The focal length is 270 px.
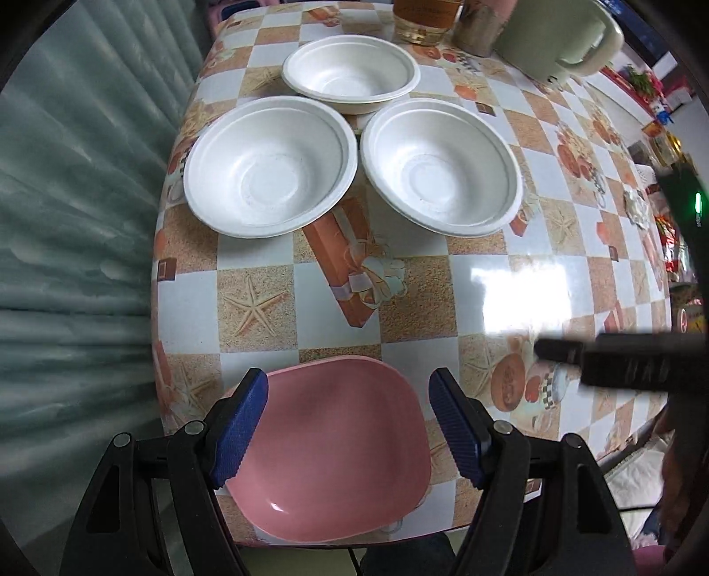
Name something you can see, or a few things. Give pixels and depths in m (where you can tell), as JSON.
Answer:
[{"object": "metal cup", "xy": [478, 26]}, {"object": "amber jar", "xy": [425, 20]}, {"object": "worktop", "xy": [510, 283], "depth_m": 0.214}, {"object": "pink plate", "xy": [329, 447], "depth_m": 0.190}, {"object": "grey-green curtain", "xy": [75, 222]}, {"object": "pale green jug", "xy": [560, 37]}]

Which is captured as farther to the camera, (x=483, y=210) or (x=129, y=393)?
(x=129, y=393)

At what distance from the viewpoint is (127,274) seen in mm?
624

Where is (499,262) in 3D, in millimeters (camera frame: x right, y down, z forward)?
(134, -35, 216)

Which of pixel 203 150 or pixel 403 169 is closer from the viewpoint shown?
pixel 203 150

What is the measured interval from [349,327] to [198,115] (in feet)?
0.942

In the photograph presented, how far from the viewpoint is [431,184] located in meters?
0.220

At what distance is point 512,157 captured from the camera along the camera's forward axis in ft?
0.600

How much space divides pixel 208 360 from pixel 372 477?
16.5 cm

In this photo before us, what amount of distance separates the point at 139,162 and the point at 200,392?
848 mm

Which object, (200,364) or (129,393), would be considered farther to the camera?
(129,393)

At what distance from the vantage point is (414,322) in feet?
0.680

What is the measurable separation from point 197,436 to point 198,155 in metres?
0.207

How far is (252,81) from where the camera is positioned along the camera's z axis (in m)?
0.227

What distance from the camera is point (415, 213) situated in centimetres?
17.5

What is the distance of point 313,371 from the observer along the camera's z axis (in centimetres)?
17.7

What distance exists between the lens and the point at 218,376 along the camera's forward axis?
0.198 meters

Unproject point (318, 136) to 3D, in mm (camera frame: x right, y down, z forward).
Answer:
(-25, -137, 196)
